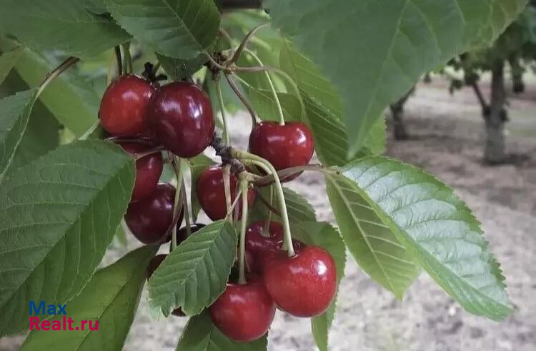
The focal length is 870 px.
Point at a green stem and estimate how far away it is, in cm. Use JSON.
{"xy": [243, 232], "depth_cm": 27.4}
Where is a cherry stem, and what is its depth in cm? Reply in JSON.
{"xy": [278, 190], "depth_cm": 27.6}
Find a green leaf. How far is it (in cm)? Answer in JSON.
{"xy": [433, 231], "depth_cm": 27.6}
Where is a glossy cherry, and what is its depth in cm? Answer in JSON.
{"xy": [181, 118], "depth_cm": 27.1}
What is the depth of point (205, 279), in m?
0.261
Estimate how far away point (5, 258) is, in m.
0.254
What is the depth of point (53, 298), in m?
0.253
